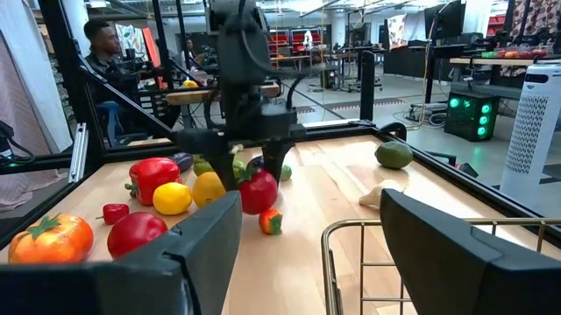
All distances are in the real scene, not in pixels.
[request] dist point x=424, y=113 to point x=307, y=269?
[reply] Approximately 356.0 cm
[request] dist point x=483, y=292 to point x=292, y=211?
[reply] Approximately 39.5 cm
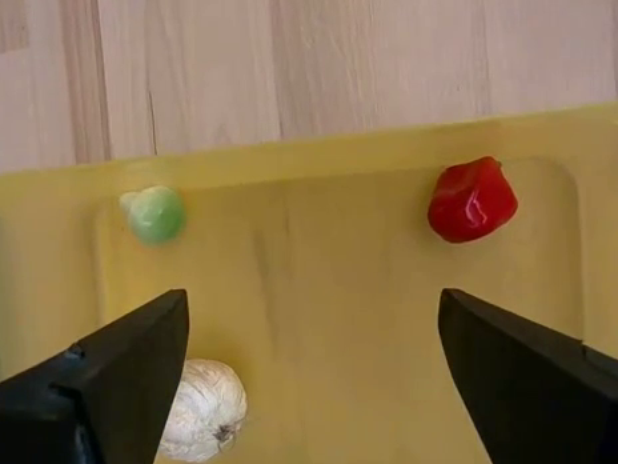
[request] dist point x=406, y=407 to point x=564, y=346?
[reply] Approximately 15.0 cm
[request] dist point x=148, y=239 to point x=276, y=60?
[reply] Approximately 11.1 cm
